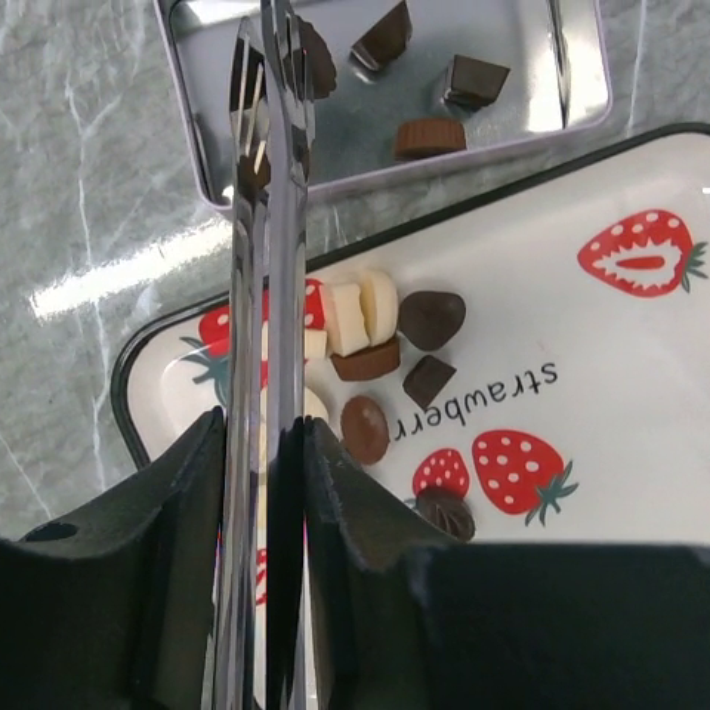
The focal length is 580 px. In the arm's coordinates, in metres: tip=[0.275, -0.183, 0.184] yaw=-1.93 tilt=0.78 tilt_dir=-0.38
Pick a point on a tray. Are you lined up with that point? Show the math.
Tray: at (647, 385)
Spot straight below the gripper: (266, 427)
Error right in the picture ≈ 0.206 m
Error up in the picture ≈ -0.011 m (as if seen from straight overhead; perspective puts the point's pixel above the landing spot)
Picture right, in the arm's axes = (cos(yaw), sin(yaw)) = (cos(-1.93), sin(-1.93)) = (-0.352, -0.936)
Picture up, in the arm's axes = (-sin(yaw), cos(yaw)) = (0.936, -0.352)
Move = error right · picture right + error up · picture up = 0.206 · (-0.352, -0.936) + (-0.011) · (0.936, -0.352) = (-0.083, -0.189) m
New position = tip + move = (0.275, -0.183) + (-0.083, -0.189) = (0.192, -0.372) m
Distance to move = √((-0.083)² + (-0.189)²) = 0.206 m
Lined up (within 0.02 m)? 0.206 ≥ 0.02, so no
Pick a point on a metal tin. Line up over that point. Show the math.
Metal tin: at (530, 45)
Spot straight below the gripper: (266, 427)
Error right in the picture ≈ 0.131 m
Error up in the picture ≈ 0.166 m
Picture right, in the arm's axes = (cos(yaw), sin(yaw)) = (cos(-1.93), sin(-1.93)) = (-0.352, -0.936)
Picture up, in the arm's axes = (-sin(yaw), cos(yaw)) = (0.936, -0.352)
Move = error right · picture right + error up · picture up = 0.131 · (-0.352, -0.936) + 0.166 · (0.936, -0.352) = (0.109, -0.181) m
New position = tip + move = (0.275, -0.183) + (0.109, -0.181) = (0.384, -0.364) m
Distance to move = √(0.109² + (-0.181)²) = 0.211 m
Lined up to begin with (within 0.02 m)? 0.211 ≥ 0.02, so no
